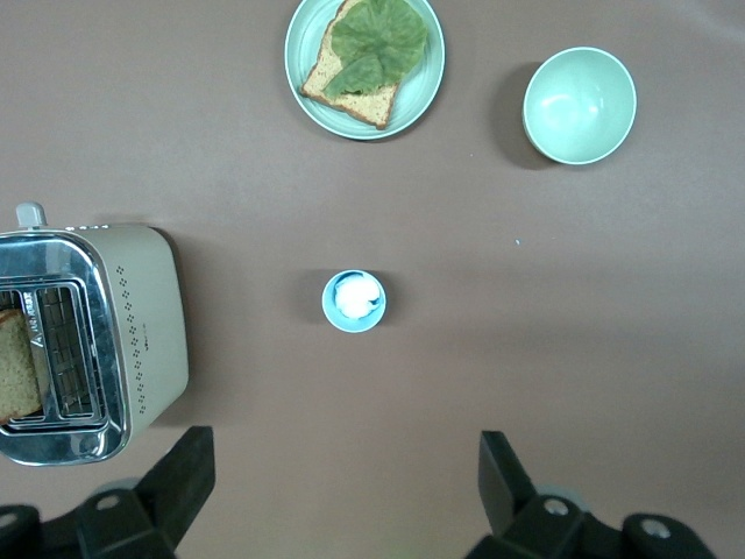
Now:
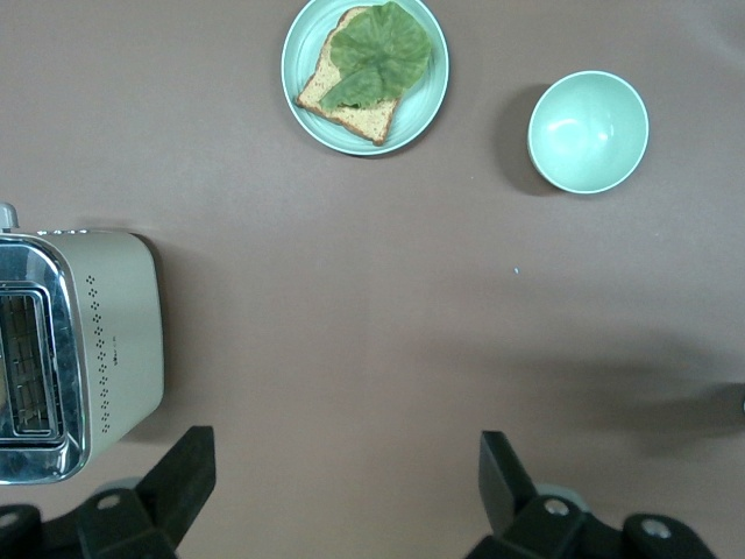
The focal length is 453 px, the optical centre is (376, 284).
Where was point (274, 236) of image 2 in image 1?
[285, 222]
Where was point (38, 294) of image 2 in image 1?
[75, 285]
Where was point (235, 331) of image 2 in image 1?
[254, 314]
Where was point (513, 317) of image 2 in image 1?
[517, 286]
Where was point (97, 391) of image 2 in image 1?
[133, 375]
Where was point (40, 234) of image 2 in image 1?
[69, 230]
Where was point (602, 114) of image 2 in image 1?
[592, 88]
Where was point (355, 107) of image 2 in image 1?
[358, 94]
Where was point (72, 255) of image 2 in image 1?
[102, 248]
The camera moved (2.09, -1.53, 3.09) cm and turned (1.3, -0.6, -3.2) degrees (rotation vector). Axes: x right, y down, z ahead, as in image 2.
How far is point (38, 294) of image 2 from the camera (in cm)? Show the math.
In image 1: (75, 285)
Lens distortion: small
Without the rotation = (75, 285) rotated by (-1.3, 0.6, 3.2) degrees = (82, 279)
Disparity in x = 82 - 38 = 44 px
Pixels from centre = 82 - 376 = -294 px
Depth = (focal length · move right - pixels from centre · move ahead) / disparity = (453 · 2.09 - (-294) · 3.09) / 44 = (946.77 - (-908.46)) / 44 = 1855.23 / 44 = 42.2 cm
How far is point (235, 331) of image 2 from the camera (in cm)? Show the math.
In image 1: (254, 314)
Lens distortion: small
Without the rotation = (254, 314) rotated by (-1.3, 0.6, 3.2) degrees = (257, 318)
Disparity in x = 257 - 235 = 22 px
Pixels from centre = 257 - 376 = -119 px
Depth = (focal length · move right - pixels from centre · move ahead) / disparity = (453 · 2.09 - (-119) · 3.09) / 22 = (946.77 - (-367.71)) / 22 = 1314.48 / 22 = 59.7 cm
